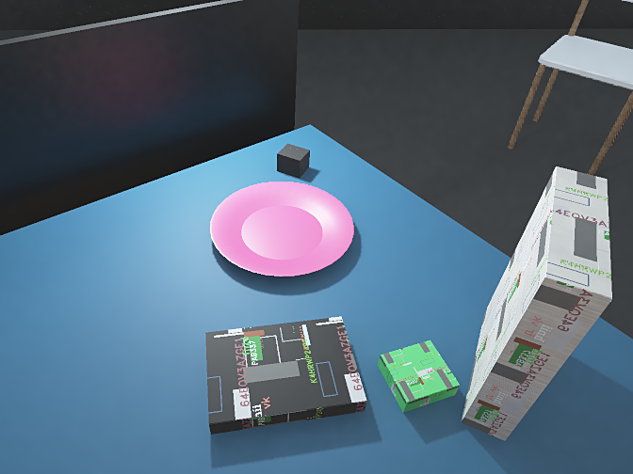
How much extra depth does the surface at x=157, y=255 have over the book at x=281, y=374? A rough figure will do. 0.18 m
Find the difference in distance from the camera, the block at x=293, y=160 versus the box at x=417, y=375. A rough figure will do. 0.34 m
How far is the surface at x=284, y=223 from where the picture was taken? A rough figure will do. 0.87 m
